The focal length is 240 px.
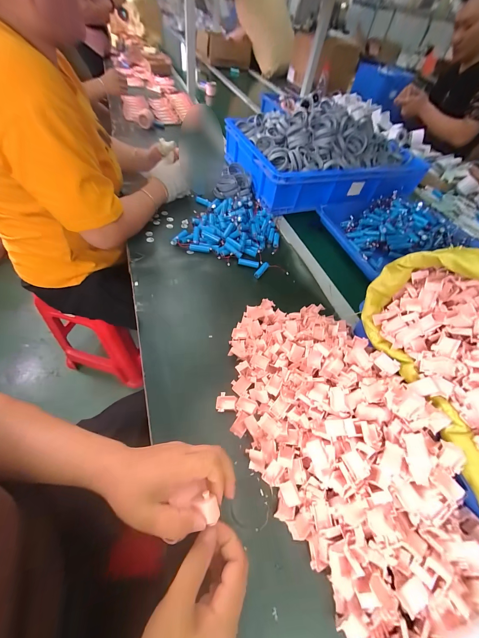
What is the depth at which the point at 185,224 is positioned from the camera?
25.20 inches

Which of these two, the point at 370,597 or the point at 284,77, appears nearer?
the point at 370,597

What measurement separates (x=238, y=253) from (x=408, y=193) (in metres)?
0.697

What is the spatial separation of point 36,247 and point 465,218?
1.338 metres

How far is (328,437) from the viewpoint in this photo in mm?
317

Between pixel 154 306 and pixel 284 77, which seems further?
pixel 284 77

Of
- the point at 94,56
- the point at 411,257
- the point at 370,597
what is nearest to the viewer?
the point at 370,597

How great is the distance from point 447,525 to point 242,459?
24.5 centimetres

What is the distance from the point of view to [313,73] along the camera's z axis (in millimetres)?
1599

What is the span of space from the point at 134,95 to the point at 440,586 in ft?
5.866

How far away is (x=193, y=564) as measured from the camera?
0.721 ft

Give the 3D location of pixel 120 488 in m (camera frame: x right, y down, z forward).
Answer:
(-0.121, 0.172, 0.243)

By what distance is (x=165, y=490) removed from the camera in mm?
238

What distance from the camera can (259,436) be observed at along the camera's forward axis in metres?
0.349

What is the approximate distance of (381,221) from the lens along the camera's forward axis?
2.226 feet

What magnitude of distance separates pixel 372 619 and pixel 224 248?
0.615 m

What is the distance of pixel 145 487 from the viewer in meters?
0.235

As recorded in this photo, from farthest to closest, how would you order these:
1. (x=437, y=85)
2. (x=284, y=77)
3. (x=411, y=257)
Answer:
1. (x=284, y=77)
2. (x=437, y=85)
3. (x=411, y=257)

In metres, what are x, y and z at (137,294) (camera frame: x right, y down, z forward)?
(-0.209, -0.050, 0.490)

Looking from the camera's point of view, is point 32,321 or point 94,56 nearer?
point 32,321

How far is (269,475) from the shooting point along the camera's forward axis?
0.324 metres

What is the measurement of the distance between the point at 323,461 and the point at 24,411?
1.272 ft

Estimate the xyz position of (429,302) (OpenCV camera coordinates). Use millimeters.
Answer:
(275, -24, 345)
